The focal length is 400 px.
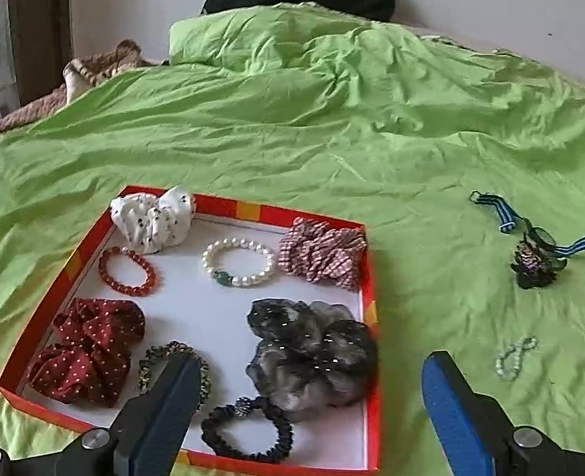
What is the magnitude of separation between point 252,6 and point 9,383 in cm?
80.4

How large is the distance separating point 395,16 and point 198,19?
0.465m

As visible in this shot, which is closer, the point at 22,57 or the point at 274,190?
the point at 274,190

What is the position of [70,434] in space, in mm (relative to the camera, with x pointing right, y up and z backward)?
(-153, -131, -216)

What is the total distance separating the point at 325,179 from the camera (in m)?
0.520

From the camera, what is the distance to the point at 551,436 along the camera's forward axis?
25.0cm

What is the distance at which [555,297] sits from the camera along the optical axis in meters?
0.395

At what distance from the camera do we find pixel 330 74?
26.16 inches

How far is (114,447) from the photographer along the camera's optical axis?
7.0 cm

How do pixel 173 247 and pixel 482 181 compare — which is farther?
pixel 482 181

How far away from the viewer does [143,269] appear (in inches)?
13.67

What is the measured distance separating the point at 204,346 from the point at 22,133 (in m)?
0.487

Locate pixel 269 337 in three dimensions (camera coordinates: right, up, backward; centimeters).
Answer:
(-1.6, -6.7, -26.3)

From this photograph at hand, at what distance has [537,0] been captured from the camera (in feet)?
2.298

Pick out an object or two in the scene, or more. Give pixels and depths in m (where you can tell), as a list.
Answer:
- blue striped band [500,212]
- pale bead bracelet [514,357]
- red-rimmed tray [373,377]: 0.262 m
- dark hair clip [534,265]: 0.392 m
- grey sheer scrunchie [312,351]: 0.252 m

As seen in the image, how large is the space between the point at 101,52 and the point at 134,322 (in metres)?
1.135

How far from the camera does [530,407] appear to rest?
0.278 m

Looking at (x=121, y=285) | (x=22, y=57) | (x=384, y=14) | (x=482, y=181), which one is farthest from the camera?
(x=22, y=57)
